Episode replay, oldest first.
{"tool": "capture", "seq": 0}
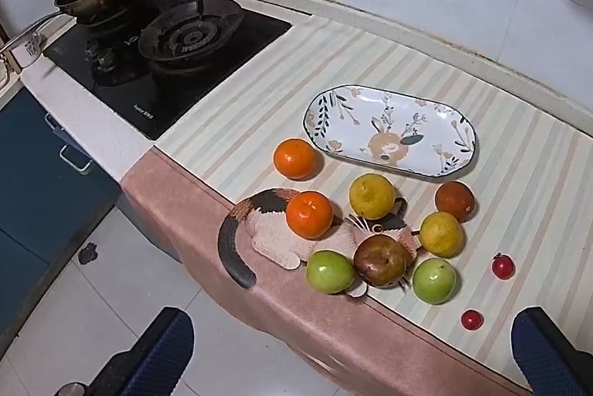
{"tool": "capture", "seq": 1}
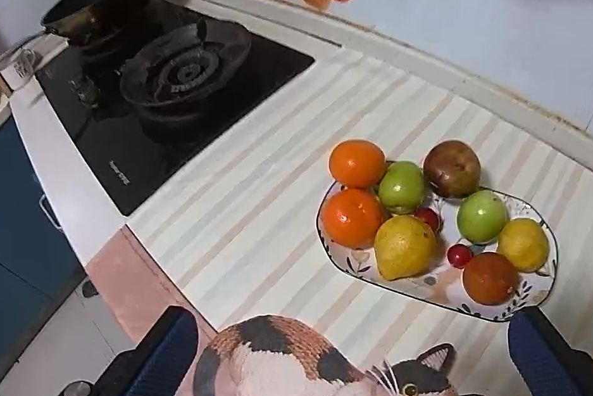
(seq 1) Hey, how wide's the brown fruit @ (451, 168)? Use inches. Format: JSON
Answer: {"answer_in": 2}
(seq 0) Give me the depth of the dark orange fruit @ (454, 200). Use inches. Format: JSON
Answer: {"answer_in": 20}
